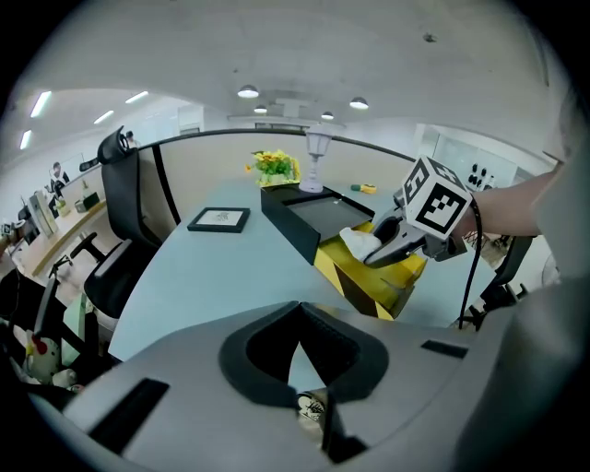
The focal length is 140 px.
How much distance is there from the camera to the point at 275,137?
0.622 metres

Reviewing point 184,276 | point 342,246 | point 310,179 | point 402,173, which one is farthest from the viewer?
point 402,173

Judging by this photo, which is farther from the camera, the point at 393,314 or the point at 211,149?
the point at 211,149

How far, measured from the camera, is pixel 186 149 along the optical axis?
1.852 ft

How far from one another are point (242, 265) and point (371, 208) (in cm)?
55.7

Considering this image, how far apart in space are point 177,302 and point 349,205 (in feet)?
1.513

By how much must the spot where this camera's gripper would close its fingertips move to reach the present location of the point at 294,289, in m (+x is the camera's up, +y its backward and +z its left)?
(-0.043, -0.125, 0.013)

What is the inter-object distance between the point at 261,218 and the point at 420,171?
0.374 meters

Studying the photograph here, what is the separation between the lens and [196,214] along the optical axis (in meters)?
0.388

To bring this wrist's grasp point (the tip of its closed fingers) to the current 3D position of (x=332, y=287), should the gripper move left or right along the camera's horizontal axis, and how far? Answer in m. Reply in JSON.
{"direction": "right", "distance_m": 0.056}

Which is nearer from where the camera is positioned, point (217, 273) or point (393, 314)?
point (393, 314)

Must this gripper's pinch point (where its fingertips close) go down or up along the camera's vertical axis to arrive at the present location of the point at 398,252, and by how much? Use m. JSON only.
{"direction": "up", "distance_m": 0.030}

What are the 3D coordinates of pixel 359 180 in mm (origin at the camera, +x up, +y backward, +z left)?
(352, -823, -405)

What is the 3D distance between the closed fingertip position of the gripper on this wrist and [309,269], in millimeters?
163

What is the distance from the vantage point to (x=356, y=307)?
20.6 cm

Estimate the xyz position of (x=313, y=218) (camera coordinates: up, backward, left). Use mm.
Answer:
(35, -307, -37)

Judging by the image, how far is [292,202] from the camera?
350 mm

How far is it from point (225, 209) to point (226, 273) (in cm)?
24.3

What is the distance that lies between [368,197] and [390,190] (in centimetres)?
39.7

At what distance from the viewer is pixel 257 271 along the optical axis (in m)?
0.256

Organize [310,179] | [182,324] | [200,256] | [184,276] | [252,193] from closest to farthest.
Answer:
1. [182,324]
2. [184,276]
3. [200,256]
4. [310,179]
5. [252,193]

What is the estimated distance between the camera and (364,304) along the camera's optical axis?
0.621ft

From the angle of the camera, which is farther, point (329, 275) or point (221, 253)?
point (221, 253)

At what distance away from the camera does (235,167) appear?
68.3cm

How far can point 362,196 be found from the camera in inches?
26.30

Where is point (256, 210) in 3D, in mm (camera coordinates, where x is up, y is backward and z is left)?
(77, -433, 130)

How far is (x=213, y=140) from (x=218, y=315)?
79.0 cm
